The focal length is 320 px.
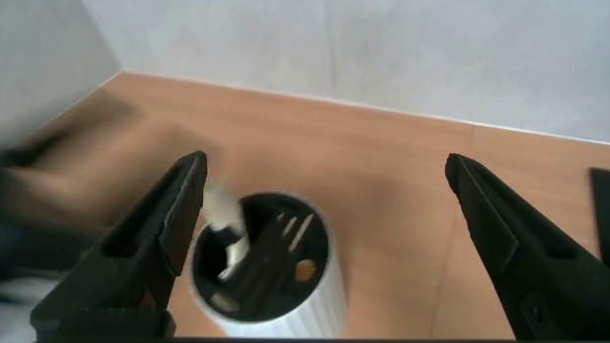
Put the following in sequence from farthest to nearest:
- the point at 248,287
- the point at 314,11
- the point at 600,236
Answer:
the point at 314,11, the point at 600,236, the point at 248,287

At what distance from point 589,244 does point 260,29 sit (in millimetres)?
732

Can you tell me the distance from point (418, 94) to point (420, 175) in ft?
0.638

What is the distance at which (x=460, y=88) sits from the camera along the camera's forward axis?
2.091 feet

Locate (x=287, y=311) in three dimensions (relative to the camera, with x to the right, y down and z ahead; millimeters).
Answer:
(-15, 121, 275)

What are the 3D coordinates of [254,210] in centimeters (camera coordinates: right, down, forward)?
(-5.8, 4.4, 35.8)

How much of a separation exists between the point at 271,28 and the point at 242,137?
0.260 meters

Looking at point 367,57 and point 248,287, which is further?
point 367,57

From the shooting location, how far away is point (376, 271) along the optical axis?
0.493m

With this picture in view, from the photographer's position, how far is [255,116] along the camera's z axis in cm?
82.3

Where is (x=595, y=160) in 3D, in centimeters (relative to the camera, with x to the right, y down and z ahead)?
(53.0, -2.0, 57.4)

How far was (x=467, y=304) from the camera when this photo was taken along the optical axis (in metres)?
0.442

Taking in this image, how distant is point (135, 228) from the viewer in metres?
0.082

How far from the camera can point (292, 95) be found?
0.846 metres

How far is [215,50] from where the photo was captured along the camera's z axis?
83.5 cm

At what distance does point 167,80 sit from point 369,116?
0.678 meters

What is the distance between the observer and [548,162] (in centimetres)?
58.7

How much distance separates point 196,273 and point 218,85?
2.410ft

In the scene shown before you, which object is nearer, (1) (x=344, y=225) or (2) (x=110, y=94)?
(1) (x=344, y=225)

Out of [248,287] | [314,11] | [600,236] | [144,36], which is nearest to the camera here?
[248,287]

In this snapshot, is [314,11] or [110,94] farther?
[110,94]

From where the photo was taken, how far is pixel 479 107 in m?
0.651

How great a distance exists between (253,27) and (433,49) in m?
0.402
